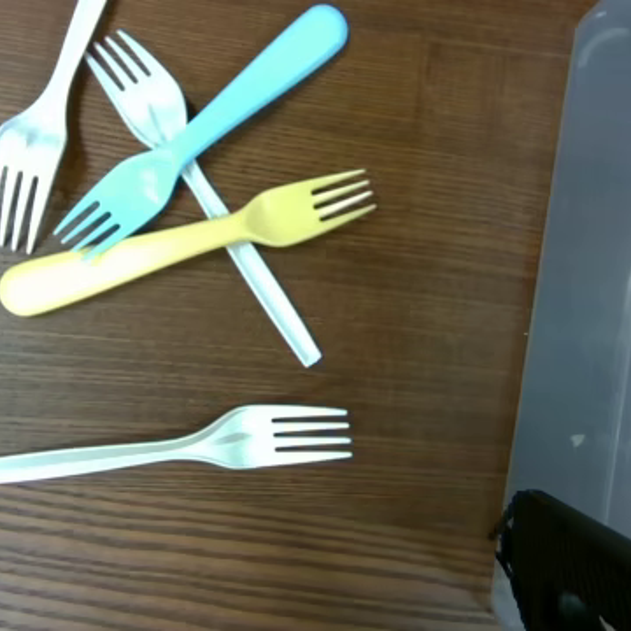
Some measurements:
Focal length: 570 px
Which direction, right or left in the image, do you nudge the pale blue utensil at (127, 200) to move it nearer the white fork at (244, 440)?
right
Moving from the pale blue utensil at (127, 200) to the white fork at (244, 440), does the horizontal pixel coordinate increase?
yes
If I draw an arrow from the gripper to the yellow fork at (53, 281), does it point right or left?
left
